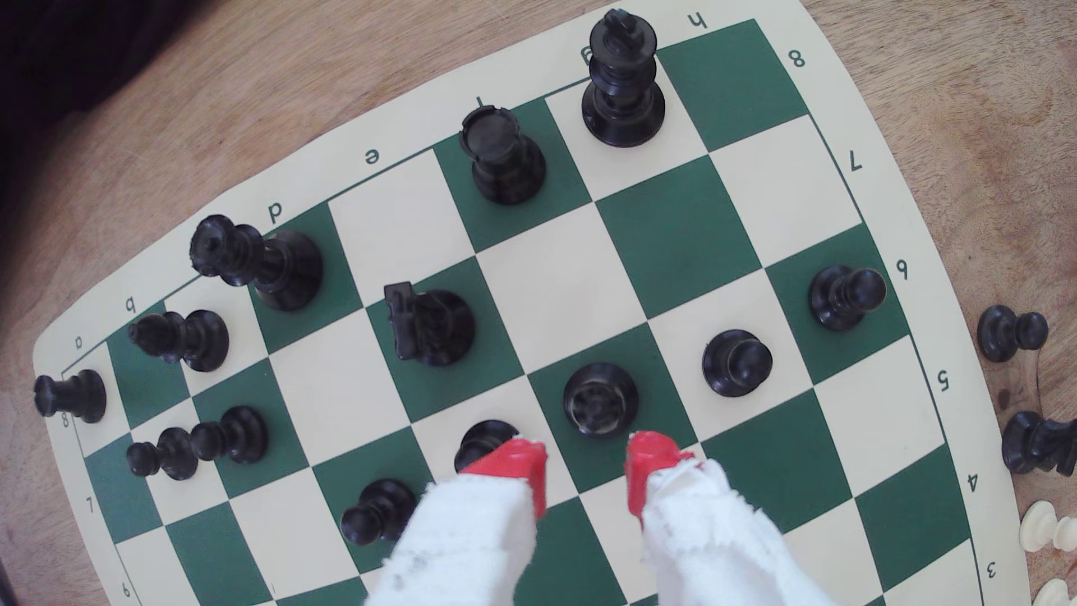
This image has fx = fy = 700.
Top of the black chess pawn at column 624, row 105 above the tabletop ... 59 mm
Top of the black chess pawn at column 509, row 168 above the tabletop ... 33 mm
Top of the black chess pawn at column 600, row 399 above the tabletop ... 35 mm
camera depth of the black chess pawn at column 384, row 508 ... 181 mm
